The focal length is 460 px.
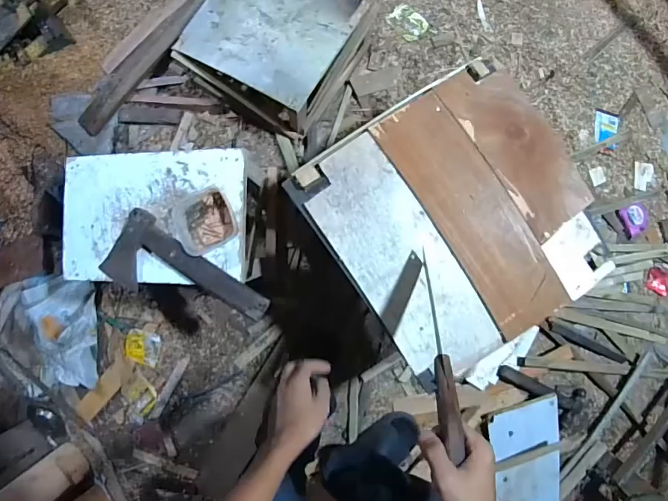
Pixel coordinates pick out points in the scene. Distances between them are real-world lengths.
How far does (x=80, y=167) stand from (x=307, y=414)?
58.6cm

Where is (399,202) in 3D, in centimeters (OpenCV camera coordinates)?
(9.9, -7.3, 68.9)

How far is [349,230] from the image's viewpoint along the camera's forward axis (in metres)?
0.694

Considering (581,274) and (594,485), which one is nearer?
(581,274)

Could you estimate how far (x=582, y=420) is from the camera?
3.338ft

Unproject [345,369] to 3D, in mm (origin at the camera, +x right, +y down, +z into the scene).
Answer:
(30, 282, 1068)

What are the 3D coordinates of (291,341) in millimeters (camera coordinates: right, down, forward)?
(-105, 225, 1120)

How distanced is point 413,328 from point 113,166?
57.1cm

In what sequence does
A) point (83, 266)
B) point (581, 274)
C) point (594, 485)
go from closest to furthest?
1. point (581, 274)
2. point (83, 266)
3. point (594, 485)

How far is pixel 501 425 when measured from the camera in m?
0.980

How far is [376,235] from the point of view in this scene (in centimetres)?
69.0

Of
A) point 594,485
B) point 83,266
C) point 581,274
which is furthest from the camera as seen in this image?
point 594,485

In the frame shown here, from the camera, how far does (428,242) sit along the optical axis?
0.684 meters

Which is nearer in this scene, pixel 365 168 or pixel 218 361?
pixel 365 168

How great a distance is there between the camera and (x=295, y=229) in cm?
105.7

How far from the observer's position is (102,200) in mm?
732

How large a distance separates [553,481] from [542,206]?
78.2 cm

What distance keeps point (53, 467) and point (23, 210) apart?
2.380ft

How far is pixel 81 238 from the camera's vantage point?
73.1cm

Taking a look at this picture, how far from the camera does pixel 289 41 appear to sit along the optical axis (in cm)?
86.7

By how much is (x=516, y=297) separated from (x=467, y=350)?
11.2cm

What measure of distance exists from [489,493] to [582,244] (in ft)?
1.504
